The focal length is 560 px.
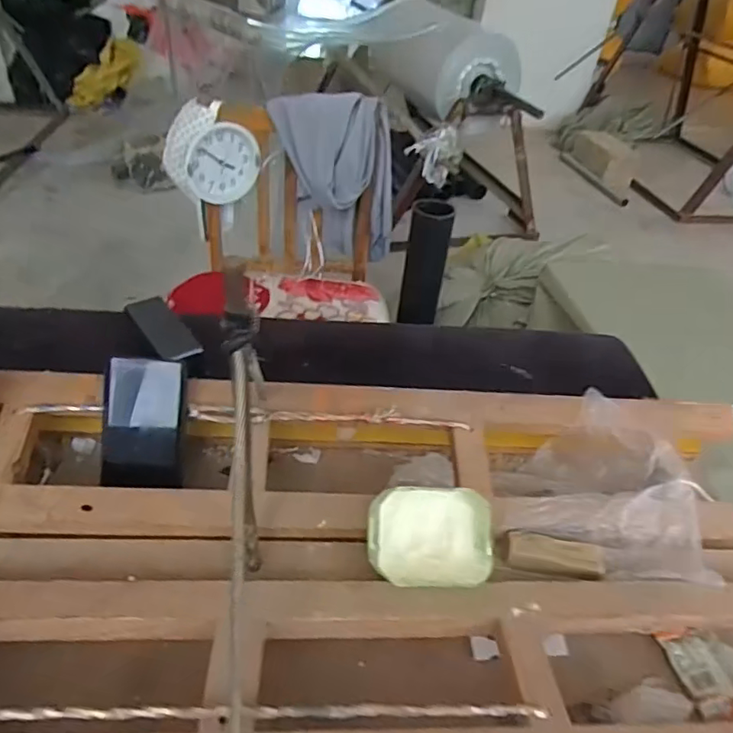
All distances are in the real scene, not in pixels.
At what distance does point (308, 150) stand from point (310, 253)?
0.812 ft

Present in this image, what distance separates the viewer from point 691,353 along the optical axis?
5.391 ft

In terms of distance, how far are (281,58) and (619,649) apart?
262.1 cm

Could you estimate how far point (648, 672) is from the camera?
1.593 ft

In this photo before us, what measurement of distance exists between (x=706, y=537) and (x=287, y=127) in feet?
3.228

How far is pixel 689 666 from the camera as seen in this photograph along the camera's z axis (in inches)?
18.99

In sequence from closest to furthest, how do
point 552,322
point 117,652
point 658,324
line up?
point 117,652 → point 552,322 → point 658,324

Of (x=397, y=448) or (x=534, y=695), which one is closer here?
(x=534, y=695)

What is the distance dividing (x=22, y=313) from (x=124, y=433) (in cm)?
38.7

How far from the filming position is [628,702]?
45.7 centimetres

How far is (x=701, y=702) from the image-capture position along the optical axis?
18.31 inches

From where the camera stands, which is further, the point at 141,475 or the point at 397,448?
the point at 397,448

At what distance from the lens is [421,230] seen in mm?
1187

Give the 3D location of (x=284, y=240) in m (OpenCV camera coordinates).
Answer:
(-0.193, -0.295, 1.317)

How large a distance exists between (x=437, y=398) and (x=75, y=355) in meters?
0.598

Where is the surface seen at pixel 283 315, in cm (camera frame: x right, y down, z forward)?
(-18.0, -11.0, 121.9)

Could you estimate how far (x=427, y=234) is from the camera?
119.1 cm

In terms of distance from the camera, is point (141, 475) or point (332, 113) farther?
point (332, 113)

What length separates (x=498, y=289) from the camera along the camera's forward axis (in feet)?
5.199

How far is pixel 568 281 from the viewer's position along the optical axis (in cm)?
166.9

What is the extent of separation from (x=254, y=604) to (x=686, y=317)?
5.309 feet

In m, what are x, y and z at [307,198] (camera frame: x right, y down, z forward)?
(-0.125, -0.357, 1.188)

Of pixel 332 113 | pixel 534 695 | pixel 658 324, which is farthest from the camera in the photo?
pixel 658 324
